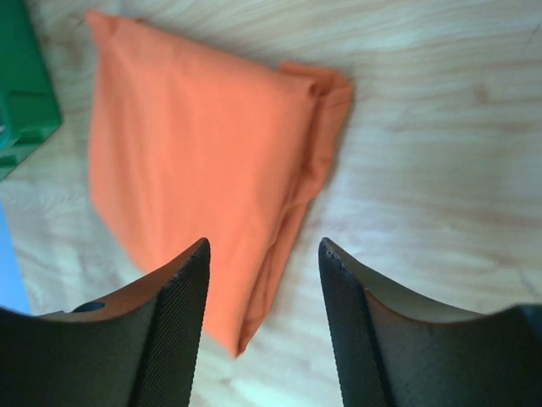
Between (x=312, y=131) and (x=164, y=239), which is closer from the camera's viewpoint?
(x=312, y=131)

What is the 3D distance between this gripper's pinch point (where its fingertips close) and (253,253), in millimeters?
57

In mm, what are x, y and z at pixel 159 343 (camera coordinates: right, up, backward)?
(-27, -35, -81)

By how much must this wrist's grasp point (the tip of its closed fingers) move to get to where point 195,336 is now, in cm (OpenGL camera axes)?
(-2.5, -2.8, 3.1)

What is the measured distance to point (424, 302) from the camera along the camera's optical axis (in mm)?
79

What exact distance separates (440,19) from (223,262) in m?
0.182

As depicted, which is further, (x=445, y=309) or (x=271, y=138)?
(x=271, y=138)

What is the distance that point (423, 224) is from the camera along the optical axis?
173 mm

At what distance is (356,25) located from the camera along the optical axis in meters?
0.171

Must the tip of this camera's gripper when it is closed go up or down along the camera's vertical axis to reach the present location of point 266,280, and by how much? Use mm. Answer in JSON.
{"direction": "down", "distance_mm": 33}

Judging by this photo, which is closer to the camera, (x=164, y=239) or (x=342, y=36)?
(x=342, y=36)

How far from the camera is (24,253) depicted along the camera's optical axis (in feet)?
2.073

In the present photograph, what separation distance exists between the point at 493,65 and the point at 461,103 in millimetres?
19

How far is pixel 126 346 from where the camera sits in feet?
0.208

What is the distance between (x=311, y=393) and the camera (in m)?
0.251

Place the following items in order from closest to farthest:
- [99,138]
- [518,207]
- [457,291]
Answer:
[518,207] → [457,291] → [99,138]

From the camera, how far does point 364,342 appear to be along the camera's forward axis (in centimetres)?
8.3

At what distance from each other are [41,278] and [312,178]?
628 mm

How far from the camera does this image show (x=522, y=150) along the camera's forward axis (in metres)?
0.141

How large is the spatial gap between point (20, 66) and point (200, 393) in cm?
41.7

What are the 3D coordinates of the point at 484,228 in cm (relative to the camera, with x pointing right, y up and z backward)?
(10.5, -1.3, -15.6)

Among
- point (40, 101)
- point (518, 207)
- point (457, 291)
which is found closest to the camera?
point (518, 207)

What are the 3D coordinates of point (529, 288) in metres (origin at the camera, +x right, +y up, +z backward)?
(0.122, -0.040, -0.151)

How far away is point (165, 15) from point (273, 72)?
0.441ft

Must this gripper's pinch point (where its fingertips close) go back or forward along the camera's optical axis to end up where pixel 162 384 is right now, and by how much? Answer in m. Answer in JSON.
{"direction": "back", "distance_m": 0.065}

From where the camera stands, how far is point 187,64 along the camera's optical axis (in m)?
0.206

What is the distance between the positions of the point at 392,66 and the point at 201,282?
5.47 inches
